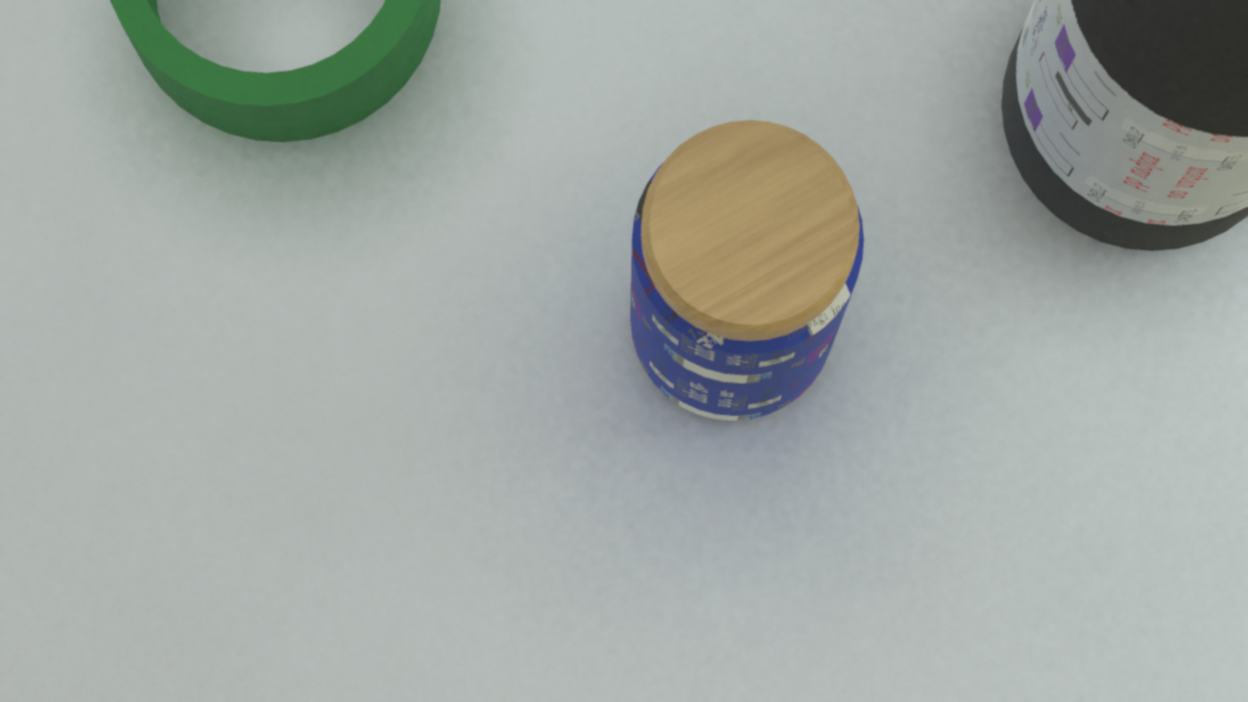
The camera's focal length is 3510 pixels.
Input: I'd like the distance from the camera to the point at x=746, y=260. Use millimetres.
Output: 886 millimetres
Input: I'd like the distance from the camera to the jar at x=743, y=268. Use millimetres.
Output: 886 millimetres
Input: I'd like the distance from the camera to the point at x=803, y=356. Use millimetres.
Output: 936 millimetres
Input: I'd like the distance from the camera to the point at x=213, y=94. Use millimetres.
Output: 997 millimetres
